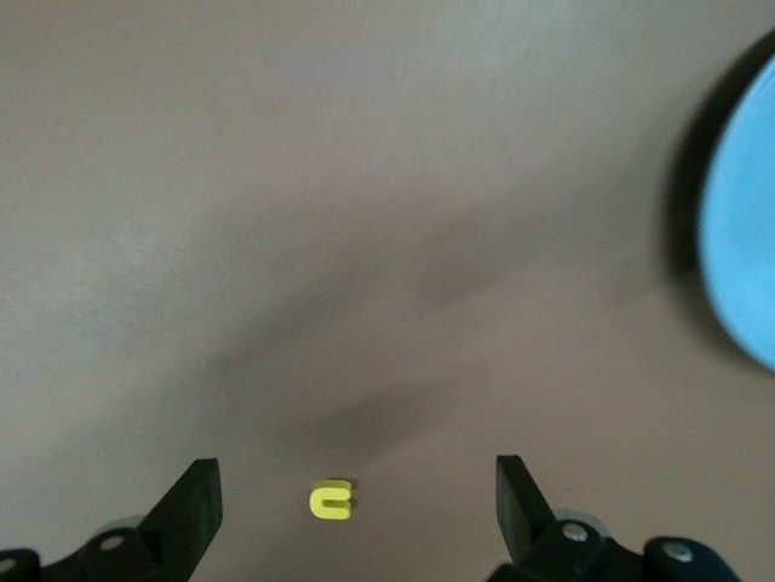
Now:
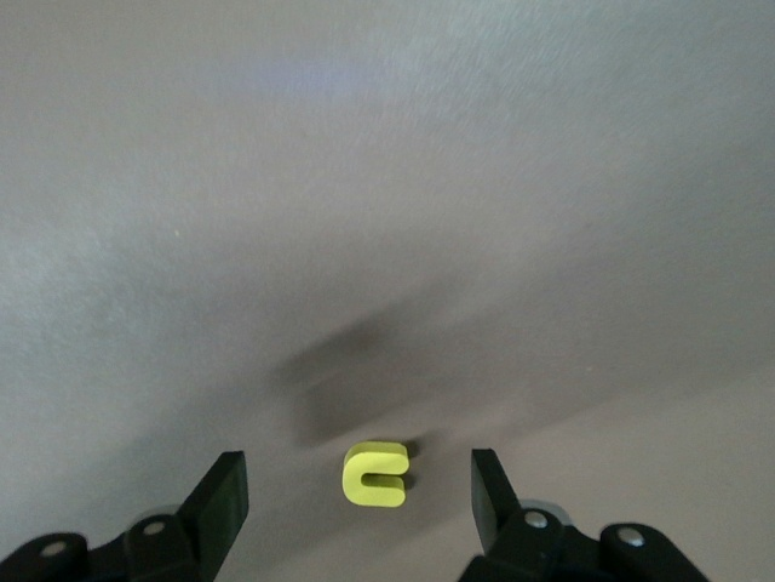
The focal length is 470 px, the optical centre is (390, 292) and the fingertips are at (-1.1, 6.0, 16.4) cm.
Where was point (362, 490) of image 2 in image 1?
[322, 509]
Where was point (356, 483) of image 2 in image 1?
[318, 504]
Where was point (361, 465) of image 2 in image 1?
[322, 494]
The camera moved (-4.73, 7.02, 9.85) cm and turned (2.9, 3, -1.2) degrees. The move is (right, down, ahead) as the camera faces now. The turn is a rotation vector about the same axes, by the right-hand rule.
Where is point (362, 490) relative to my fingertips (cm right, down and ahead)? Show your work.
Match in image 1: (322, 509)
Lens distortion: small
Corrected for the turn = (322, 509) rotated by (-2.9, -3, 1.2) degrees = (290, 539)
Parallax in x = 290 − 362 = -72 px
Pixels from centre = 290 − 390 = -100 px
Depth = (focal length × move right − pixels from centre × move ahead) ÷ parallax = (470 × (-4.73) − (-100) × 9.85) ÷ (-72) = (-2223.1 − (-985)) ÷ (-72) = -1238.1 ÷ (-72) = 17.2 cm
Right of the camera = (x − centre x) × depth ÷ focal length = (362 − 390) × 17.2 ÷ 470 = -1.0 cm
Down from the camera = (y − centre y) × depth ÷ focal length = (490 − 292) × 17.2 ÷ 470 = 7.2 cm
Offset = (right, down, depth) − fingertips = (-1.0, 7.2, 17.2) − (-1.1, 6.0, 16.4) = (0.1, 1.2, 0.8) cm
Between the fingers? maybe
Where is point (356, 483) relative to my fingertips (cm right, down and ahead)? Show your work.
Match in image 1: (318, 504)
Lens distortion: small
Corrected for the turn = (318, 504) rotated by (-2.9, -3, 1.2) degrees = (286, 534)
Parallax in x = 286 − 356 = -70 px
Pixels from centre = 286 − 390 = -104 px
Depth = (focal length × move right − pixels from centre × move ahead) ÷ parallax = (470 × (-4.73) − (-104) × 9.85) ÷ (-70) = (-2223.1 − (-1024.4)) ÷ (-70) = -1198.7 ÷ (-70) = 17.1 cm
Right of the camera = (x − centre x) × depth ÷ focal length = (356 − 390) × 17.1 ÷ 470 = -1.2 cm
Down from the camera = (y − centre y) × depth ÷ focal length = (483 − 292) × 17.1 ÷ 470 = 6.9 cm
Offset = (right, down, depth) − fingertips = (-1.2, 6.9, 17.1) − (-1.1, 6.0, 16.4) = (-0.1, 0.9, 0.7) cm
Between the fingers? maybe
